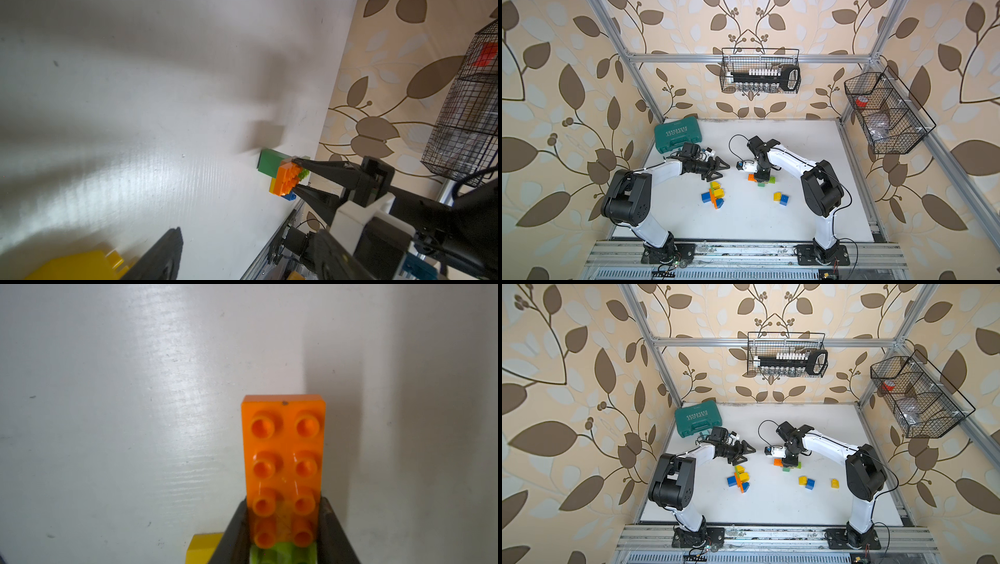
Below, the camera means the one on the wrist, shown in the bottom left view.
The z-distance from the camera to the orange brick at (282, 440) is 8.0 cm.
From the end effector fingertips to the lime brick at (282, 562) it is 2.0 cm.
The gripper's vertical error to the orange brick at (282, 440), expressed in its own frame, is 3.9 cm up.
